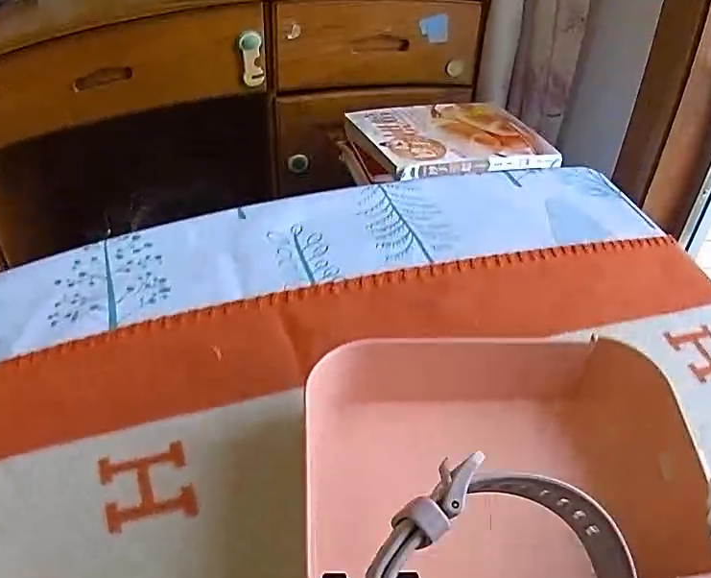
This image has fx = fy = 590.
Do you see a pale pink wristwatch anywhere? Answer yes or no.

Yes

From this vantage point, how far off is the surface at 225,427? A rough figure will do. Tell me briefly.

Looking through the camera, the surface at 225,427 is about 0.29 m away.

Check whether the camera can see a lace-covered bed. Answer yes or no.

No

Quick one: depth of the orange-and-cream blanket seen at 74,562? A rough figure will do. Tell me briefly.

The orange-and-cream blanket seen at 74,562 appears at a camera distance of 0.23 m.

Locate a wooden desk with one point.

131,82

